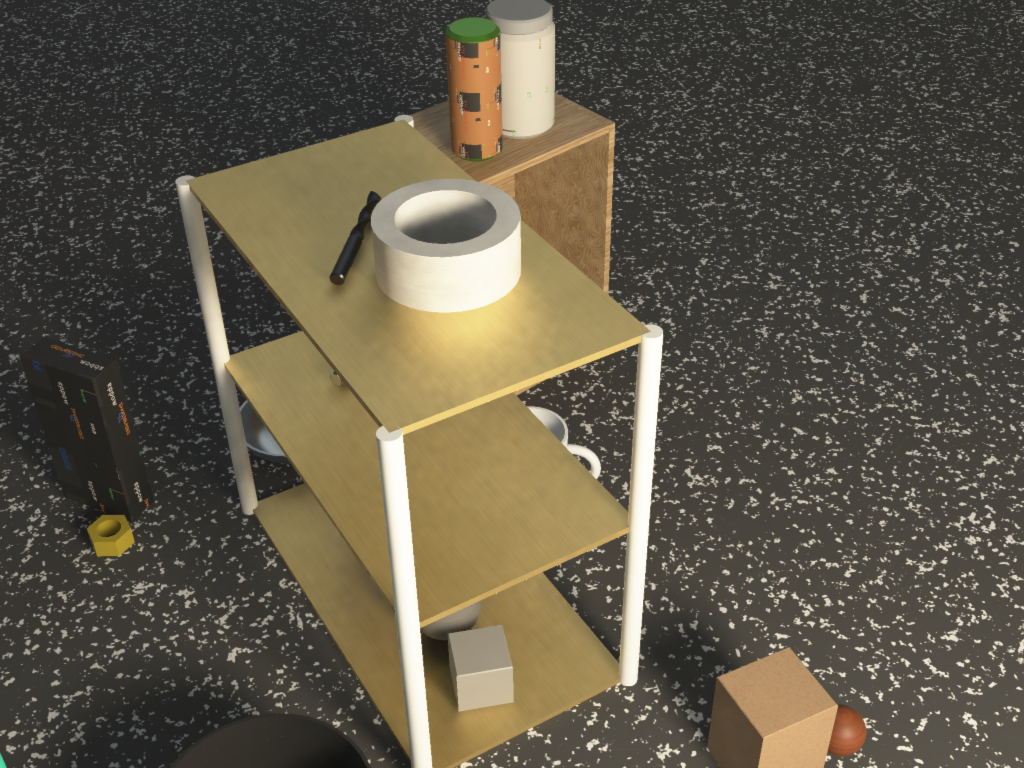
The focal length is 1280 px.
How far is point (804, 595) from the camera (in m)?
1.235
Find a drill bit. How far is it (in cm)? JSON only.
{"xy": [353, 242], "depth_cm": 99.2}
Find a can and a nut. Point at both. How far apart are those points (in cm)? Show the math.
Can: at (474, 88), depth ≈ 124.7 cm
Nut: at (107, 529), depth ≈ 130.7 cm
Difference in the image plane ≈ 57.6 cm
Depth difference = 130.7 - 124.7 = 6.0 cm
Total distance = sqrt(difference in the image plane^2 + depth difference^2) = sqrt(57.6^2 + 6.0^2) = 57.9 cm
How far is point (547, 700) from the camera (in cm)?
113.6
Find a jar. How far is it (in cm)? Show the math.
Pixel: (526, 65)
Opposite edges: (501, 70), (554, 63)
Size in pixels = sqrt((554 - 501)^2 + (70 - 63)^2) = 53 px
True size ≈ 5.6 cm
Depth = focal length * true size / size in pixels = 1280 * 5.6 / 53 = 135.2 cm
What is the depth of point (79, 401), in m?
1.236
